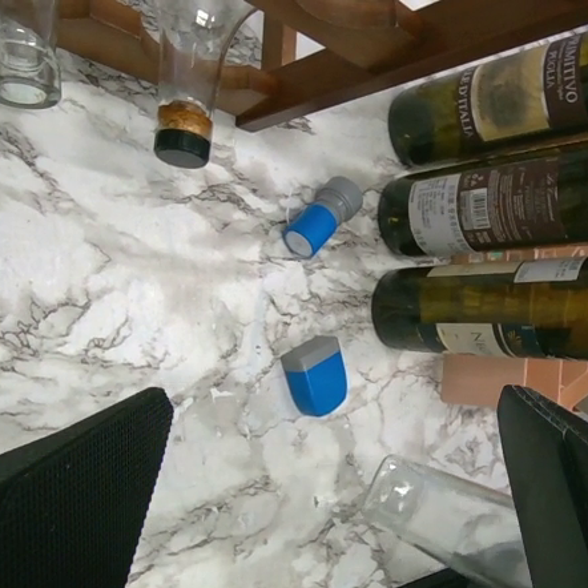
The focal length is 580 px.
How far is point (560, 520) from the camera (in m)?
0.11
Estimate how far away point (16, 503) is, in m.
0.08
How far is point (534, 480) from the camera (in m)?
0.12
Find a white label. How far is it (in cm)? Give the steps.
Position in the image: (560, 269)
Edges: (516, 272), (578, 269)
Size in pixels = sqrt((578 - 516)^2 + (272 - 269)^2) = 62 px
True size ≈ 4.3 cm
Depth = focal length * true size / size in pixels = 580 * 4.3 / 62 = 40.2 cm
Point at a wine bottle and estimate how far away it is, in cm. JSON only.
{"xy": [572, 89], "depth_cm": 40.2}
